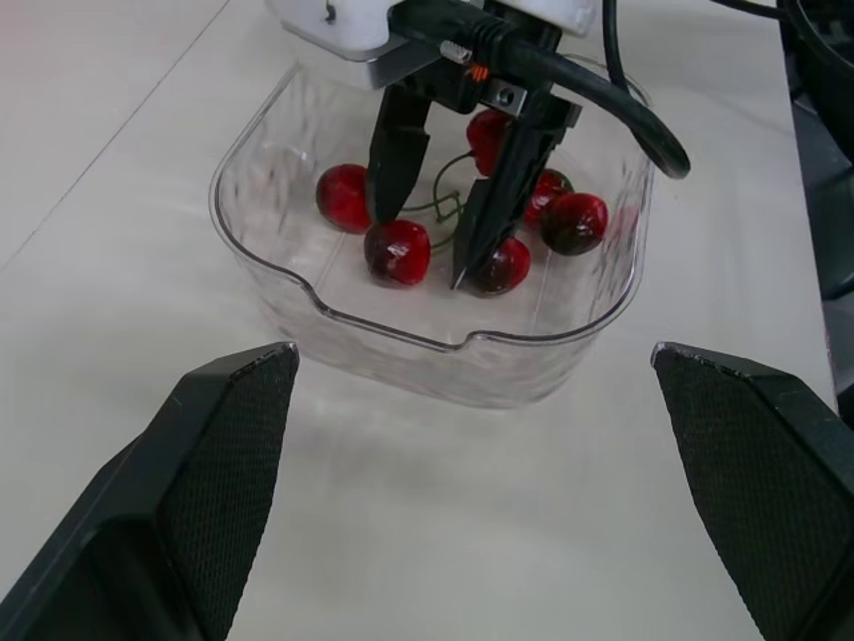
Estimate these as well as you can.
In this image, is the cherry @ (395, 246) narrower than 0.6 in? no
